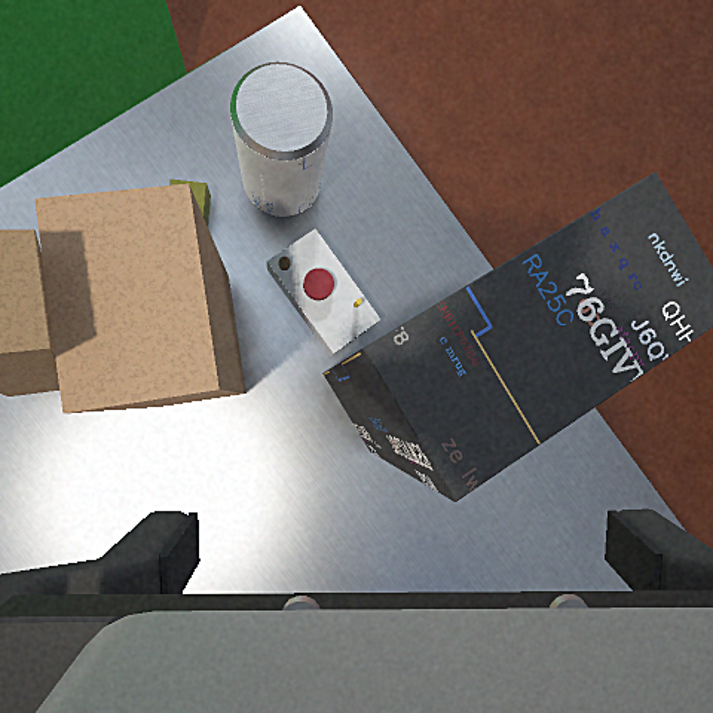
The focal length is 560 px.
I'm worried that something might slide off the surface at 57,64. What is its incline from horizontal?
90 deg.
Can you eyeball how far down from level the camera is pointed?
81 deg.
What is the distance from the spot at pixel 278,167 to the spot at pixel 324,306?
11.7 centimetres.
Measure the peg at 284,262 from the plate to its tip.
1.0 centimetres.
